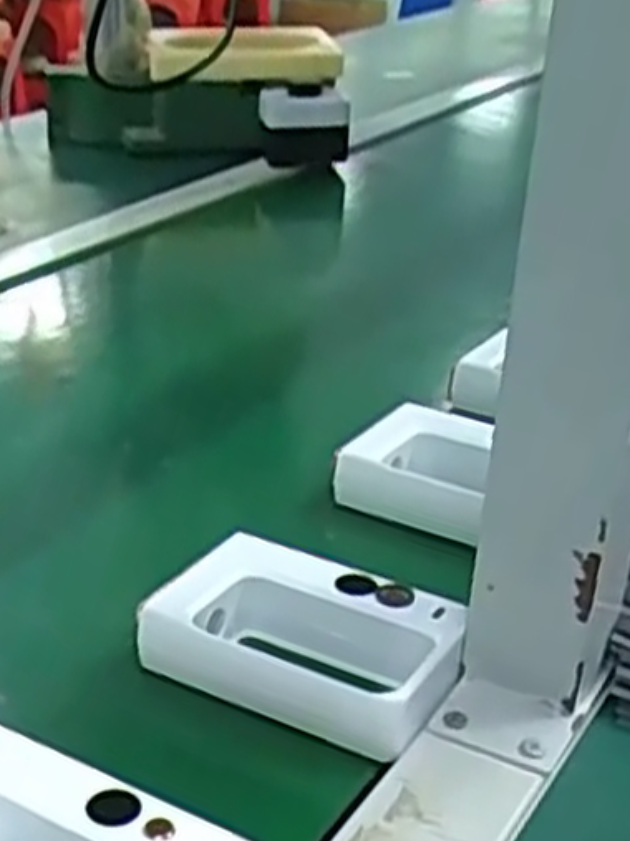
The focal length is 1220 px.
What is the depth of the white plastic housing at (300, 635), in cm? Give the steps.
Edges: (144, 599), (444, 700)
Actual span ≈ 10.6 cm
Span in the image = √((444 − 144)² + (700 − 599)²) = 317 px
Distance = focal length × actual span ÷ span in the image = 1220 × 10.6 ÷ 317 = 40.8 cm
